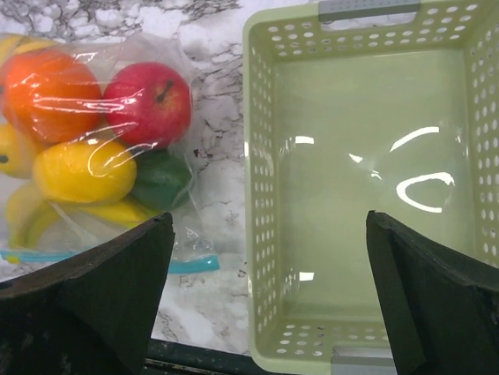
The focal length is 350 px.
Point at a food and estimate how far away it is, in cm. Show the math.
Location: (147, 93)
Edge pixels: (147, 62), (147, 144)
Size in the image = 144 − 62 = 82 px
Physical size ≈ 7.0 cm
Depth = focal length × physical size ÷ size in the image = 350 × 7.0 ÷ 82 = 29.9 cm
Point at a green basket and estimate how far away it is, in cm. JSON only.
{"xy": [394, 120], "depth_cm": 34.4}
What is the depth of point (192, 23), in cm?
39.4
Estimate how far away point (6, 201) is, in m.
0.345
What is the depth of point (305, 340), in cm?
30.3
